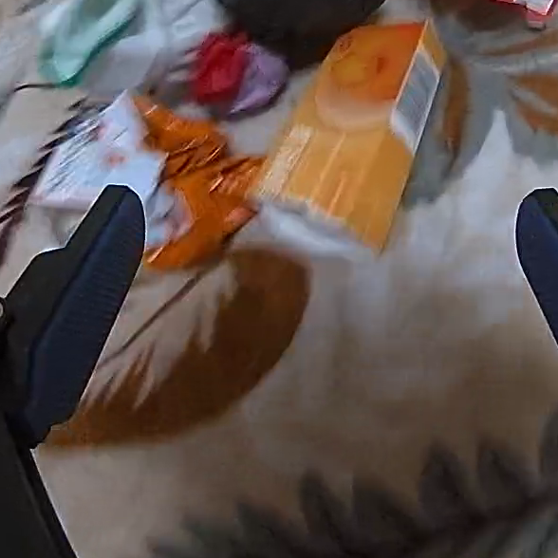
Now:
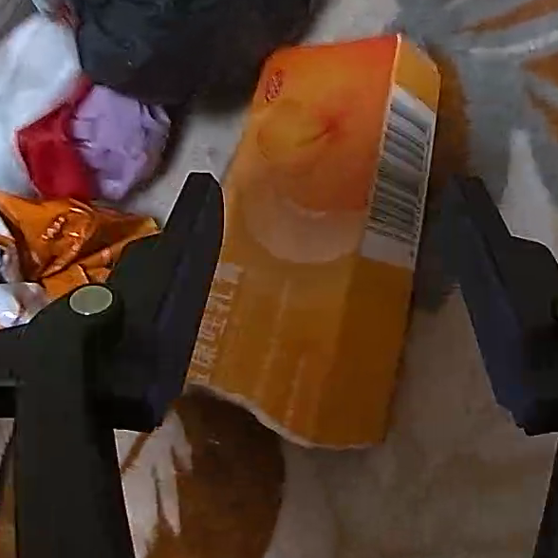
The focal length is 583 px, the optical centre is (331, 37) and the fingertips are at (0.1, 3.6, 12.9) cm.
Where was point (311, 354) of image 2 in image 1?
[351, 172]
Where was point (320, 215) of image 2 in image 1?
[365, 104]
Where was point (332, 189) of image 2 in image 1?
[374, 92]
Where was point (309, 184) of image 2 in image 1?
[360, 90]
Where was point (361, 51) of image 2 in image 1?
[402, 29]
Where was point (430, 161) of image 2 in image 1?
[433, 96]
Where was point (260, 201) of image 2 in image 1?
[328, 97]
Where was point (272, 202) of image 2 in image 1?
[335, 97]
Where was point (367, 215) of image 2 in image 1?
[394, 105]
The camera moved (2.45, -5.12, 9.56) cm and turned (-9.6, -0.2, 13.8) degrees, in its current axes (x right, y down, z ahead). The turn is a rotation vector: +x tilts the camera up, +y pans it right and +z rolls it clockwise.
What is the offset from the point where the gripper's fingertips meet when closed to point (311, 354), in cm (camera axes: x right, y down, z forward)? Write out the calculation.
Same point in image 1: (351, 172)
Lens distortion: too large to triangulate
Depth ~ 11.0 cm
Right of the camera ~ -0.4 cm
Down from the camera ~ 6.7 cm
Offset = (right, down, depth) - fingertips = (-0.4, 6.7, 11.0) - (0.1, 3.6, 12.9) = (-0.5, 3.1, -1.9) cm
Between the fingers? no
